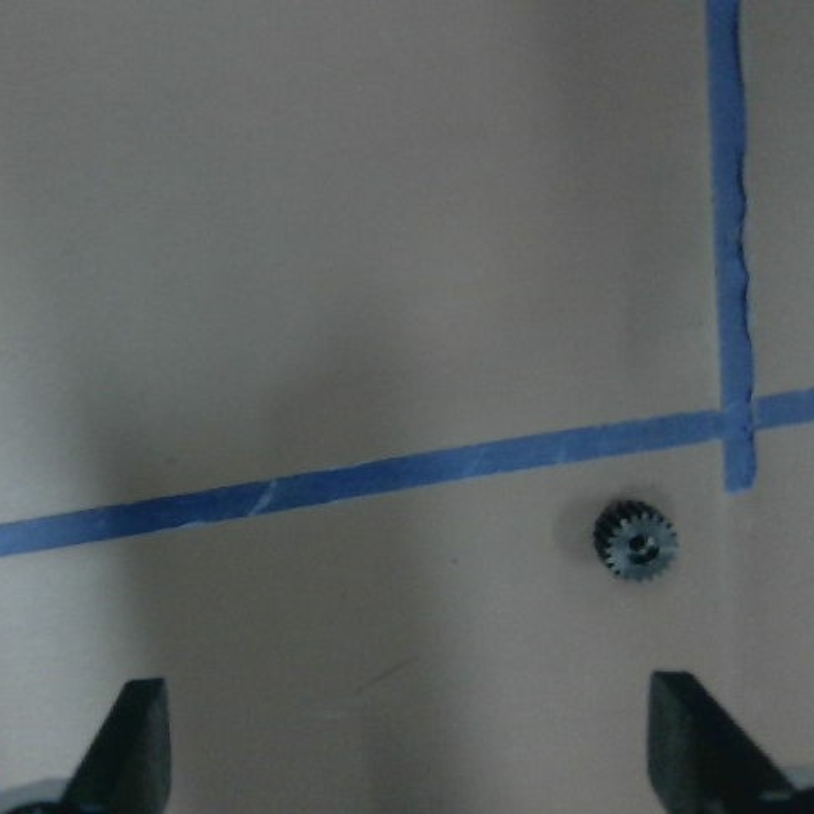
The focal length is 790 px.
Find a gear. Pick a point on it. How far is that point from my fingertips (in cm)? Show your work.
Where the fingertips would meet: pixel (403, 692), depth ~ 16.0 cm
Gear: pixel (635, 545), depth ~ 23.1 cm
Forward = object depth - fingertip depth = 23.1 - 16.0 = 7.1 cm
Right of the fingertips ~ 7.3 cm
Down from the fingertips ~ -1.8 cm
Straight-line distance = sqrt(forward**2 + right**2 + down**2) = sqrt(7.1**2 + 7.3**2 + (-1.8)**2) = 10.3 cm
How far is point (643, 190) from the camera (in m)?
0.215
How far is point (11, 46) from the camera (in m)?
0.204
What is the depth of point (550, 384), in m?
0.225
